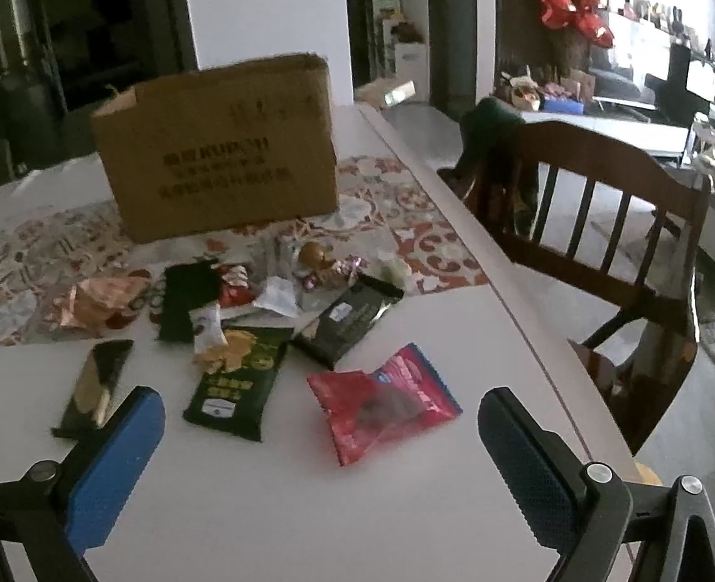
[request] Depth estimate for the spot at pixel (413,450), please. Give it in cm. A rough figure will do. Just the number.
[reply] 21
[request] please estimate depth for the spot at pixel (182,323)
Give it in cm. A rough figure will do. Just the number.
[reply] 27
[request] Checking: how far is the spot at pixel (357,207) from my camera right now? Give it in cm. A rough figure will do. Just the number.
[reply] 41
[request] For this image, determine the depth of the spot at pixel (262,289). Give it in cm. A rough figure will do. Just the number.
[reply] 29
